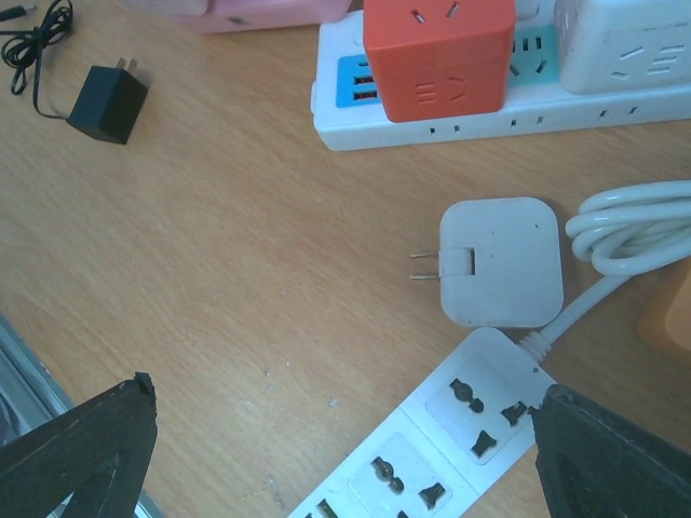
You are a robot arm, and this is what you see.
Can you estimate how wide the white plug at 500,258 actually is? 57 millimetres.
